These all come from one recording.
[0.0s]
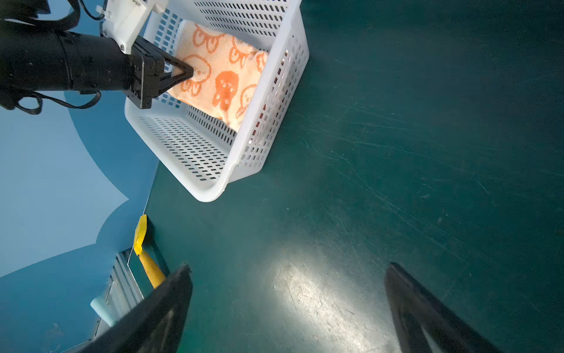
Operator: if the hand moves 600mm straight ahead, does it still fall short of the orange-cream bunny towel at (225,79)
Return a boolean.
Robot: false
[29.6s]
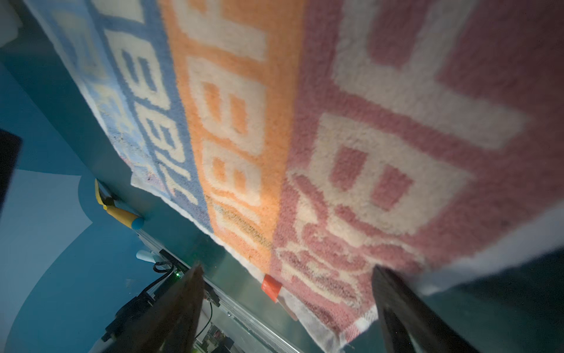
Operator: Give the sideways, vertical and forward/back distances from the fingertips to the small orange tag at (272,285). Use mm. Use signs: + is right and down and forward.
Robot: (-8, 69, 43)
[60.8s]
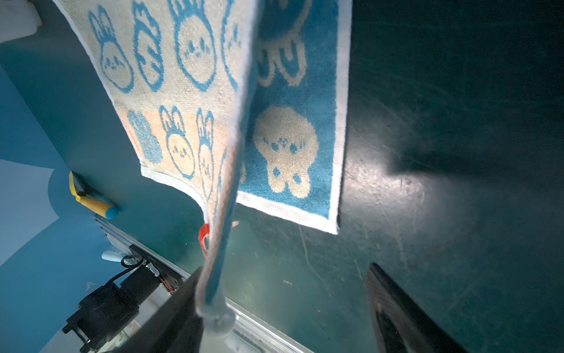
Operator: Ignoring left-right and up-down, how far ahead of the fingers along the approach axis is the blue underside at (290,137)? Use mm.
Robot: 66
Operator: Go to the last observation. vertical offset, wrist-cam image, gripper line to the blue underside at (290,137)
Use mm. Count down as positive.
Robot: -43
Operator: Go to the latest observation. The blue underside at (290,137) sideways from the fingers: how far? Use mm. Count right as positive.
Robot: 7
